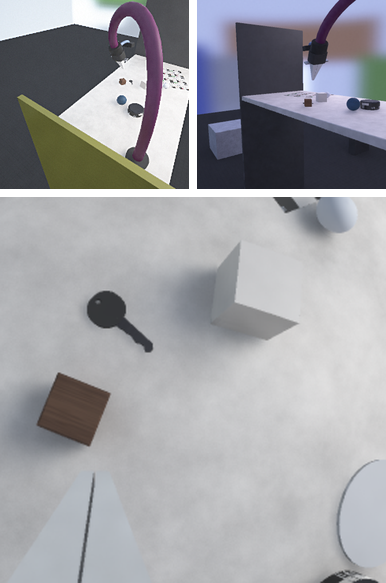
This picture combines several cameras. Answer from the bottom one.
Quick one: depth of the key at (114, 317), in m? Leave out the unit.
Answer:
0.269
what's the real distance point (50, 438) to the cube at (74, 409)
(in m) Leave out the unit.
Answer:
0.043
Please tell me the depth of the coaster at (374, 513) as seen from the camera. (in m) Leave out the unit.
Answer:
0.315
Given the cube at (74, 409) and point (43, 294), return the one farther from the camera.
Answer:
point (43, 294)
